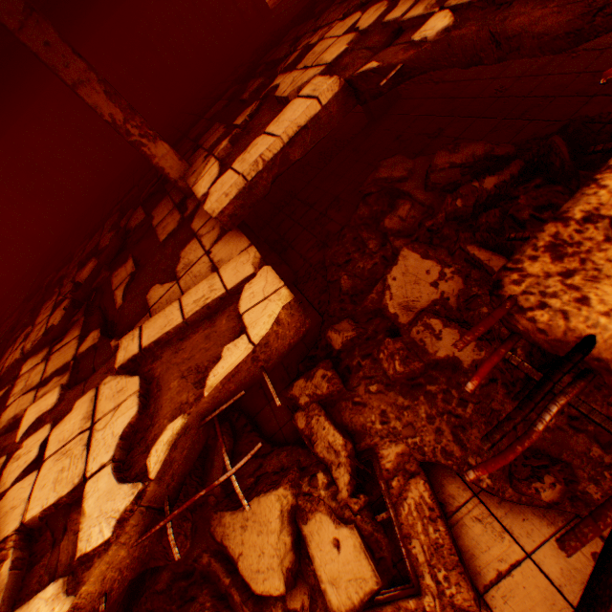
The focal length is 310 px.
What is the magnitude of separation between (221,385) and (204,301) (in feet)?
3.76

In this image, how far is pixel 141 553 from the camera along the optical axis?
7.14 feet

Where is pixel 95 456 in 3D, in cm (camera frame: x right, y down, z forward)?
(-174, 124, 252)

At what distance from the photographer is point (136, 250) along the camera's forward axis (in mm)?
5352

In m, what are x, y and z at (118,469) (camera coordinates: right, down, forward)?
(-1.46, 1.28, 2.38)

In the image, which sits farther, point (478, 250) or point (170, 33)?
point (170, 33)

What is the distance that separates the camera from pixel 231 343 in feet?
8.82

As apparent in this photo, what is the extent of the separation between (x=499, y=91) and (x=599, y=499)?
7.19 meters

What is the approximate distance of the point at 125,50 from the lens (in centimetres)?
933

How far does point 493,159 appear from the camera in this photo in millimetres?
4242

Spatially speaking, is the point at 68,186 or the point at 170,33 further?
the point at 68,186

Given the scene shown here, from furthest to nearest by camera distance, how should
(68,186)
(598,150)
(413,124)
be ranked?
1. (68,186)
2. (413,124)
3. (598,150)

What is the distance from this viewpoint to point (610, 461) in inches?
101

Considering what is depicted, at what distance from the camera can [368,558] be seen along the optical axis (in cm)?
305

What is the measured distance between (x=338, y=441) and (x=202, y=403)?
6.37ft

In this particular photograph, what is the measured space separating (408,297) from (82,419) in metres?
3.77

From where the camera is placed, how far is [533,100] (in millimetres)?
5562

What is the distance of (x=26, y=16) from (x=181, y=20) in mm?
8330

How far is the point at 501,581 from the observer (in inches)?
106

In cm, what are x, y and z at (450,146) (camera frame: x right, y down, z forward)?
(205, -225, 433)

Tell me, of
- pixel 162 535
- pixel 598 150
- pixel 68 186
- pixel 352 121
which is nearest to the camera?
pixel 598 150

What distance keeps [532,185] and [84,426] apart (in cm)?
551

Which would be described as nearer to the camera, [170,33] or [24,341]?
[24,341]
